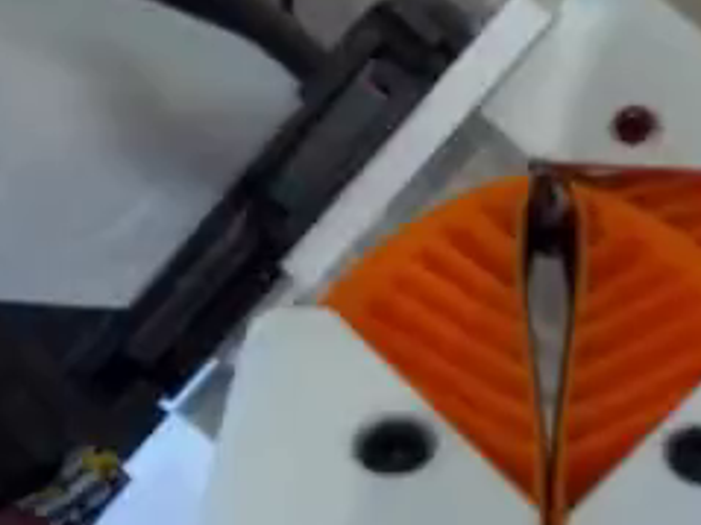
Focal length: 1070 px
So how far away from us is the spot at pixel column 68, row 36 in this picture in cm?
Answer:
17.3
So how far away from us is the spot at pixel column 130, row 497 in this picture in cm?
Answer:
25.8
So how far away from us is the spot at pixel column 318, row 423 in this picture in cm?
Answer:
12.5
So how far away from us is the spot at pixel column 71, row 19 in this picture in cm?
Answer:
17.4
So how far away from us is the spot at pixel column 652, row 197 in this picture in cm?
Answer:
20.9
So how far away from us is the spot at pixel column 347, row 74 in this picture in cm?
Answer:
20.1
